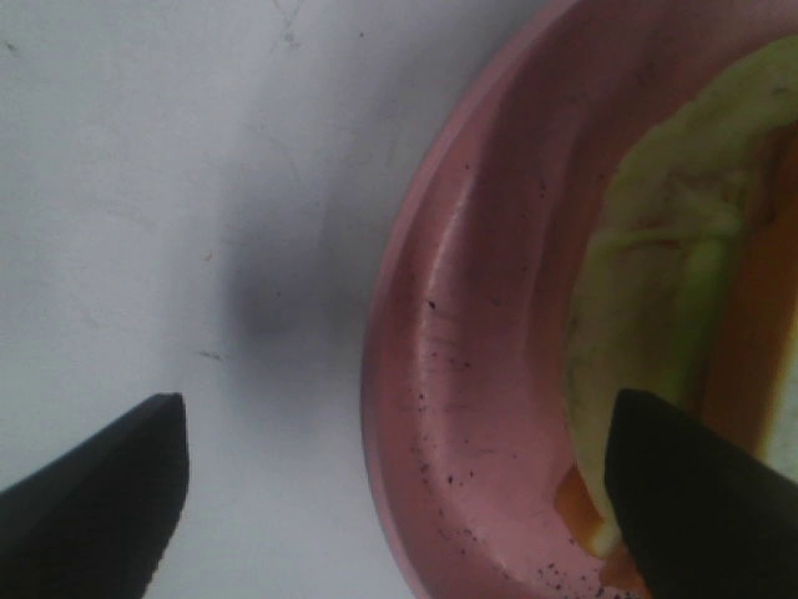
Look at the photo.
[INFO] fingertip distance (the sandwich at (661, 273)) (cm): 6.7
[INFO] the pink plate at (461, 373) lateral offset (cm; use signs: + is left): -1.7
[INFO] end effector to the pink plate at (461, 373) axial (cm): 4.2
